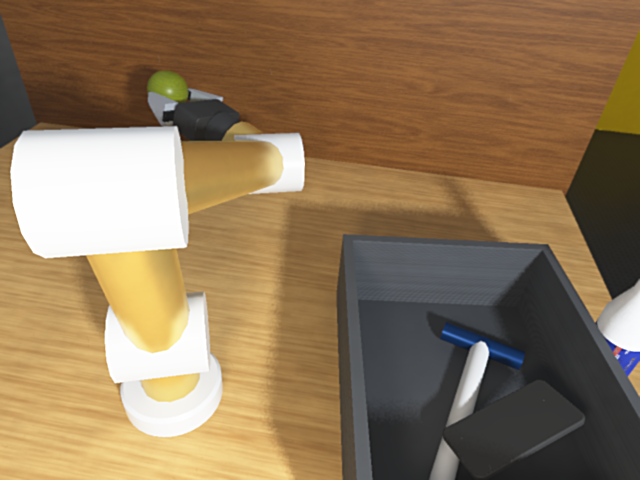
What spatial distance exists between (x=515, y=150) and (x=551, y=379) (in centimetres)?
54.4

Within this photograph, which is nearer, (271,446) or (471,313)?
(271,446)

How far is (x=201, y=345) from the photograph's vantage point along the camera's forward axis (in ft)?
1.626

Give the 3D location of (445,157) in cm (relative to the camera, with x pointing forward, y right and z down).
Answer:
(105.2, 27.8, -18.2)

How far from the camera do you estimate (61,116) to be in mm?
1147

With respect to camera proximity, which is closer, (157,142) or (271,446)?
(157,142)

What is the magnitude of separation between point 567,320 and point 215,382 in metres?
0.450

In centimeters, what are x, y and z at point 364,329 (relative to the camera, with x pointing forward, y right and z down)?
(69.8, 6.5, 13.1)

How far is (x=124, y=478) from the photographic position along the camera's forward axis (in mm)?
515

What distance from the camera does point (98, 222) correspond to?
0.310m

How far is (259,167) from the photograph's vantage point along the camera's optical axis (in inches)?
22.78

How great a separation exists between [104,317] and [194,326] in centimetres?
26.7

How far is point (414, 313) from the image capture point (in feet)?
2.393

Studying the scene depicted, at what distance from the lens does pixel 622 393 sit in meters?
0.500

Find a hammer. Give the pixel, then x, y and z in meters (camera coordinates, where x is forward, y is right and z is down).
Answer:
(469, 385), at (0.601, 0.189, 0.184)

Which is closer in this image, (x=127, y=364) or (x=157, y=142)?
(x=157, y=142)

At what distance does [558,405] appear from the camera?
54.1 cm

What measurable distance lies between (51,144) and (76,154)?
0.058 feet
